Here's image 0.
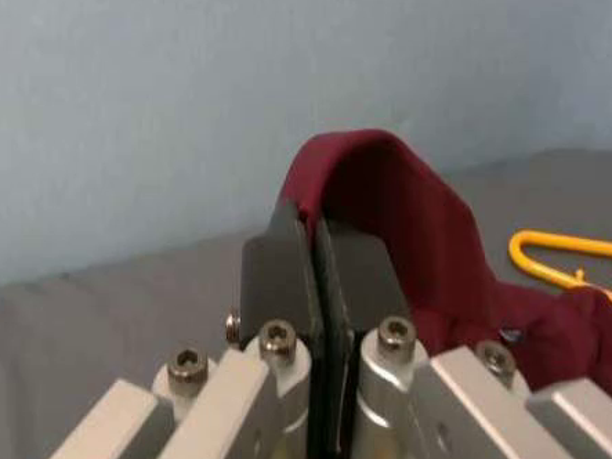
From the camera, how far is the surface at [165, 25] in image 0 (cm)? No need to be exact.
49cm
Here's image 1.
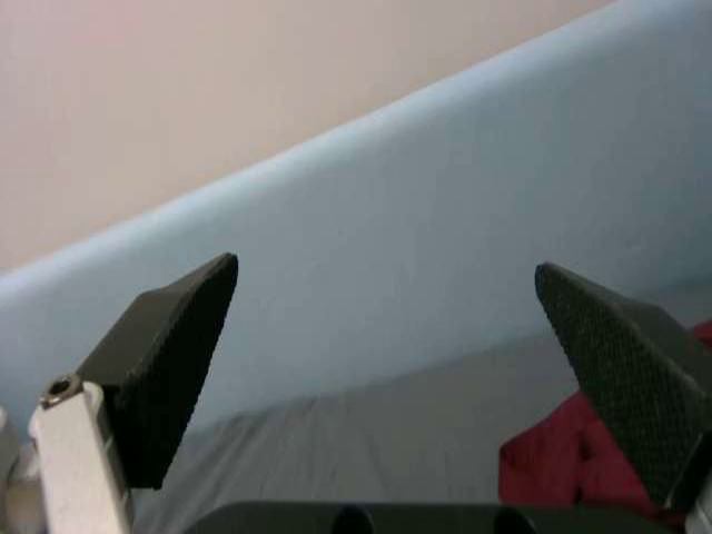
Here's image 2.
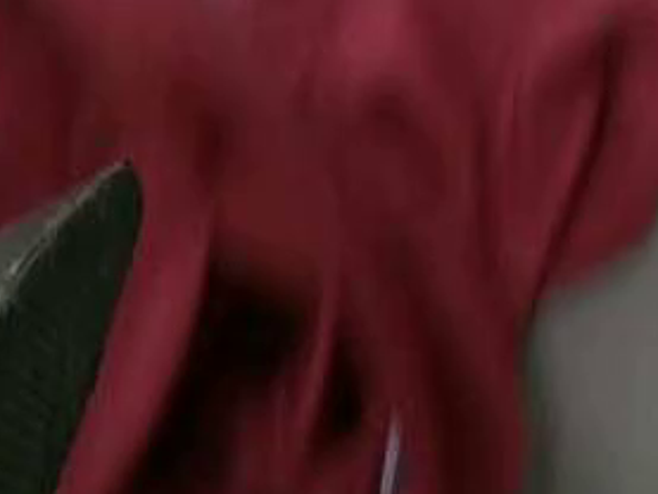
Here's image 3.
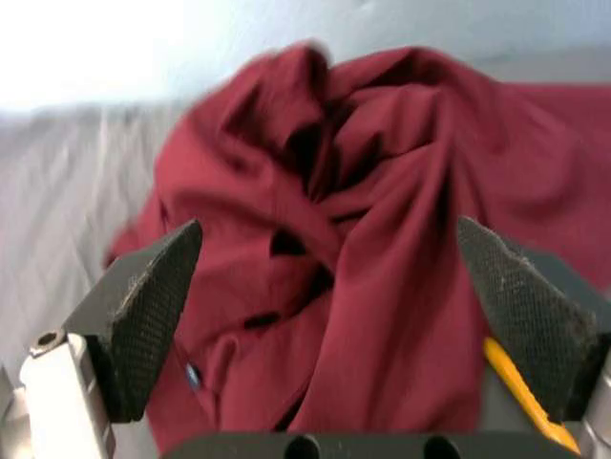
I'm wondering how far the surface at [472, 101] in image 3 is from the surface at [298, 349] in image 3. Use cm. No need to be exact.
22cm
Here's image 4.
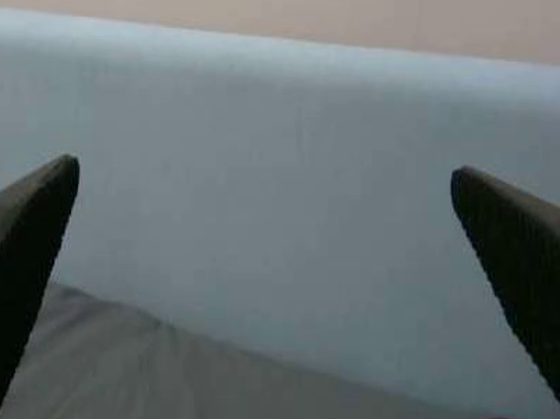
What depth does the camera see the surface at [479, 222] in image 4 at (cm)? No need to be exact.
12cm
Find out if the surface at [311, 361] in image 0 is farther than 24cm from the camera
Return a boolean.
false
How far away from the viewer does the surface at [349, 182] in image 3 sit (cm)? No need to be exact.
25cm
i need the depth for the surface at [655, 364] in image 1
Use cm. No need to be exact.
8cm
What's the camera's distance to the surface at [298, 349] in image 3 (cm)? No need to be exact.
19cm
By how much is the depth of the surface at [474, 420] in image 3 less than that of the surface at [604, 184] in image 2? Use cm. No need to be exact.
15cm
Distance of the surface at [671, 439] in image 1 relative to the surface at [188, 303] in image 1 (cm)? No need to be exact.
11cm
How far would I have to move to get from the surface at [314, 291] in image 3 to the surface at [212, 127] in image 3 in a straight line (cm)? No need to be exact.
12cm
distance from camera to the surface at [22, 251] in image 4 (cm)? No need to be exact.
9cm
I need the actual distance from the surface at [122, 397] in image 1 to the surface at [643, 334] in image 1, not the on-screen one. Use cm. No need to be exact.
11cm
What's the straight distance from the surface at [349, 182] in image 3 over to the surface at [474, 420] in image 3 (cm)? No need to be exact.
15cm
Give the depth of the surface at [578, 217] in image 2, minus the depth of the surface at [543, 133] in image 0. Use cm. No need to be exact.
-37cm
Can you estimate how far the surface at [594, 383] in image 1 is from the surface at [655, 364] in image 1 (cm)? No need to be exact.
2cm
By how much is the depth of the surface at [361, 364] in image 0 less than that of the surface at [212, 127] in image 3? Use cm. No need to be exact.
14cm
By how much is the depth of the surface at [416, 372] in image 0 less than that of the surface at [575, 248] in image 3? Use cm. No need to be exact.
13cm
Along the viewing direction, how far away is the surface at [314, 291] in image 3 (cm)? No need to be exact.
21cm
